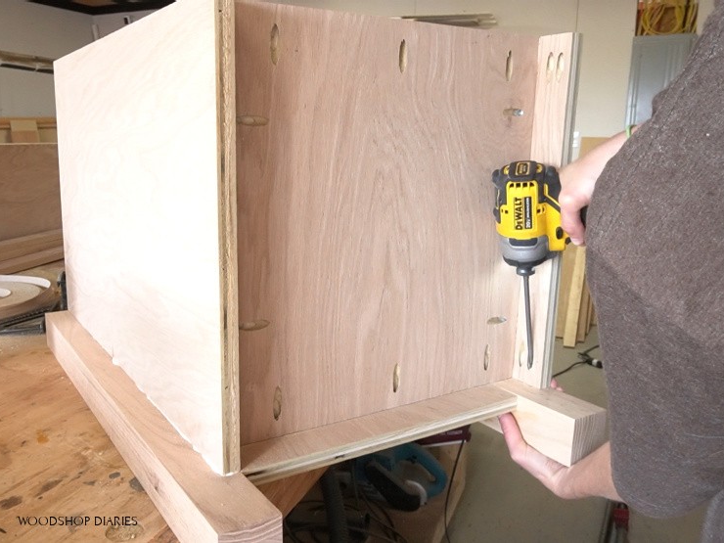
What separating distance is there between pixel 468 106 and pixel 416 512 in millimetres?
1379

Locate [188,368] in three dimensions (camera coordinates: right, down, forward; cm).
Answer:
(-22, 12, 71)

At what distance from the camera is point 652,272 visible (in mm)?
425

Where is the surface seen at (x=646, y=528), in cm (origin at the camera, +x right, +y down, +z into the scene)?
(95, 86, 192)

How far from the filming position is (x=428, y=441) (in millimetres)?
1900

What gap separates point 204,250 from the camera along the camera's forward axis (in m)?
0.63

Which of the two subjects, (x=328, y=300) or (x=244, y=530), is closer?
(x=244, y=530)

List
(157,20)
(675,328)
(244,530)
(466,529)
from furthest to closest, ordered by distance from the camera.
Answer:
(466,529), (157,20), (244,530), (675,328)

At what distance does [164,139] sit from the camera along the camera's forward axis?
0.70 meters

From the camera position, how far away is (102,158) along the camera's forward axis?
0.94 metres

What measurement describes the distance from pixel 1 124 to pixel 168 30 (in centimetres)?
360

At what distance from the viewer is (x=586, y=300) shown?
3213 millimetres

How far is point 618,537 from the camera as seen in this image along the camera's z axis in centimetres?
178

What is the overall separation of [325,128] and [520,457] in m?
0.61

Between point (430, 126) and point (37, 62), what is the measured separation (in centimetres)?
225

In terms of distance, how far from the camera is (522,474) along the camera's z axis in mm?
2188

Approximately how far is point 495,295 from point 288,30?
0.52 metres

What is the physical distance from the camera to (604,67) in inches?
131

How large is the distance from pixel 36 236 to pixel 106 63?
1232mm

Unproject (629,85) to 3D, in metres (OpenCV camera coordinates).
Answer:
(1.51, -1.05, 3.23)

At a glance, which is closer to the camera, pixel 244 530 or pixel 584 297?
pixel 244 530

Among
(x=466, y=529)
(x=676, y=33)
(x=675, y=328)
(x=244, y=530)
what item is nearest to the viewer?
(x=675, y=328)

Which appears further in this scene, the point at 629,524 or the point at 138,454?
the point at 629,524
